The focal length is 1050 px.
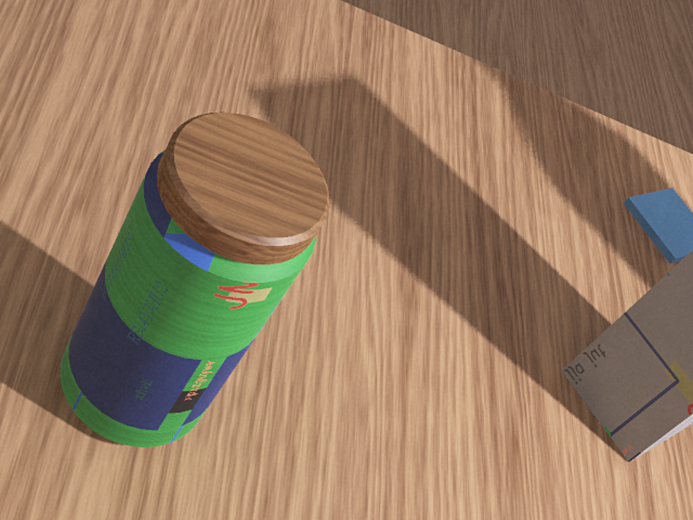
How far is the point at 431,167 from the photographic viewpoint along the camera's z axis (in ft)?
2.21

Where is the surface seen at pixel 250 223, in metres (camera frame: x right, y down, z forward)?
(-0.033, -0.012, 0.359)

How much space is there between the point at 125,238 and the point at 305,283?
0.19m

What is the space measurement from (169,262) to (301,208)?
0.05 meters

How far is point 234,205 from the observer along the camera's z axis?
0.36 meters

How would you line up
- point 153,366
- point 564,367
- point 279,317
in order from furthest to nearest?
point 564,367 > point 279,317 > point 153,366

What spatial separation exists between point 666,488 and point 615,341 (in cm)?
9.0

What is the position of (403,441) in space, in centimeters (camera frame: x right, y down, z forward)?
(2.9, 9.1, 52.7)

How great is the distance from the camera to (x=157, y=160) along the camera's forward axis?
1.259ft

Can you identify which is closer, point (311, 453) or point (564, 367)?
point (311, 453)

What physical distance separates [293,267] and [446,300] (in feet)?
0.78

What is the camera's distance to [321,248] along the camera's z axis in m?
0.58

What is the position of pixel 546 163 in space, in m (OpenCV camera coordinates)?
(0.140, -0.068, 0.735)

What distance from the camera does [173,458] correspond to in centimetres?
46.4

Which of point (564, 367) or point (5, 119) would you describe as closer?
point (5, 119)

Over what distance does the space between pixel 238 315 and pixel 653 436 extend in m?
0.29

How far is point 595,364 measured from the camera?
590 millimetres

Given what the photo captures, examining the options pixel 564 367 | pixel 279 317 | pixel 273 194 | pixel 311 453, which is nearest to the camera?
pixel 273 194

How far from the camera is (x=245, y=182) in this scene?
0.37 metres

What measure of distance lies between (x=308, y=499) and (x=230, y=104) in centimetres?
25.4

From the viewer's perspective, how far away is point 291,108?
0.65 meters

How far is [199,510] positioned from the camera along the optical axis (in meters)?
0.45
